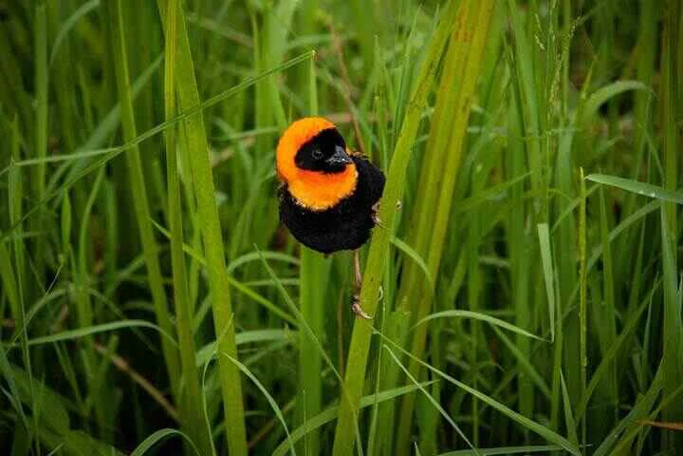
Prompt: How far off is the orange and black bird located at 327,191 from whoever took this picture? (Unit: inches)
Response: Roughly 23.0 inches.

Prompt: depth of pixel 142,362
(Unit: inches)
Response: 29.1 inches or so.

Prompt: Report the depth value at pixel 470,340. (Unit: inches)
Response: The depth is 25.0 inches.

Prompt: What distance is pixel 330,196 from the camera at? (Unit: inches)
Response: I'd say 23.0 inches.

